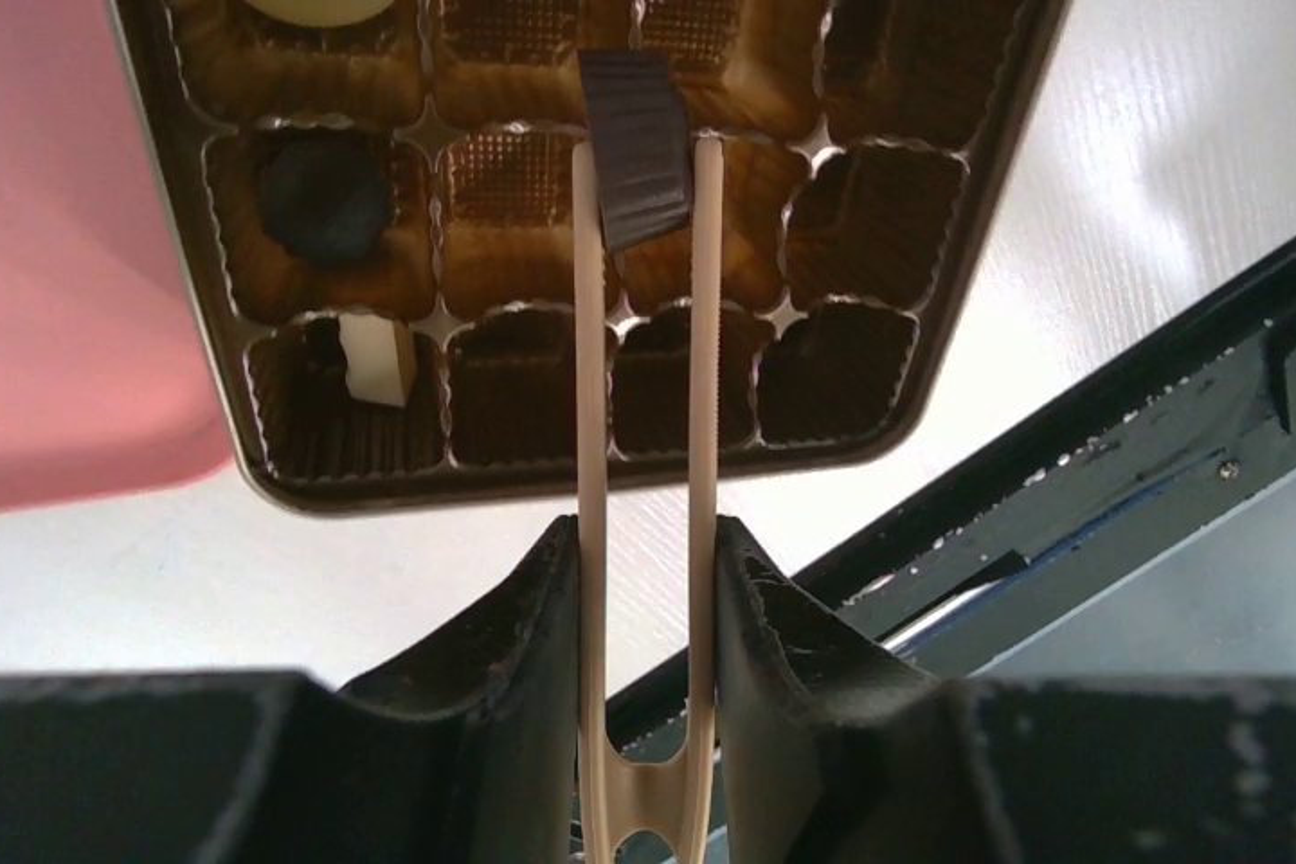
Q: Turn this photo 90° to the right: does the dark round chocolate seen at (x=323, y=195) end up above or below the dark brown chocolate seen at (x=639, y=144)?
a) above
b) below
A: a
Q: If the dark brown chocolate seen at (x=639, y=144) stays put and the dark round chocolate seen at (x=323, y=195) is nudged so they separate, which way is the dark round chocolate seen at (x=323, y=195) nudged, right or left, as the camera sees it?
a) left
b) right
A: a
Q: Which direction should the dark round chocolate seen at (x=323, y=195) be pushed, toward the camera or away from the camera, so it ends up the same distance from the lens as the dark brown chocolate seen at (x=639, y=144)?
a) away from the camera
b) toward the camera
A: b
